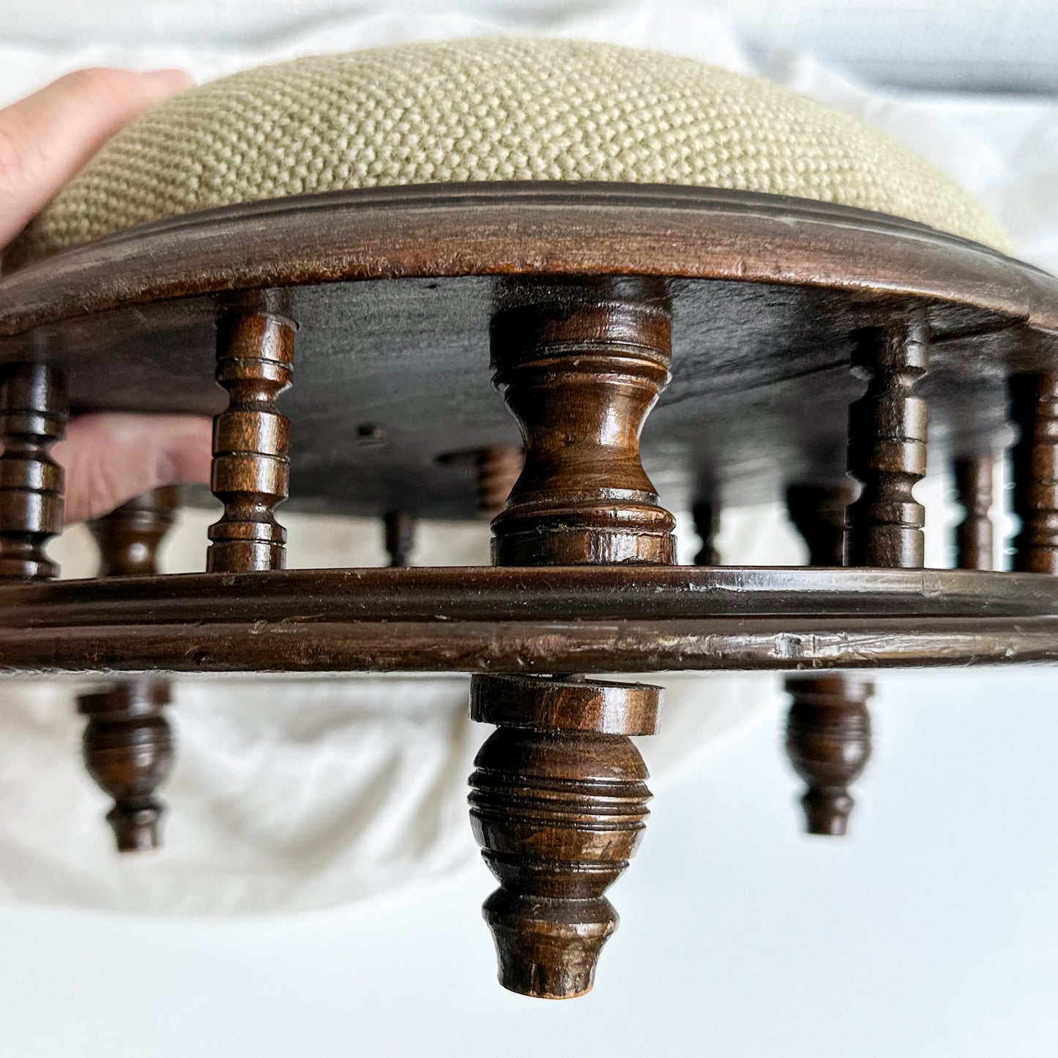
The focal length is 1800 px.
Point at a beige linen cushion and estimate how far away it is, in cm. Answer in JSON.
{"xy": [493, 135], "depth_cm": 38.3}
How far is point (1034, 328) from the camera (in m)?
0.393
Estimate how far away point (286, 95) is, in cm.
40.1
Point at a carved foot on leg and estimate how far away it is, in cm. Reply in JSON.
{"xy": [556, 819], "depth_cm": 39.7}
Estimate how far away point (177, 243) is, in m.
0.375
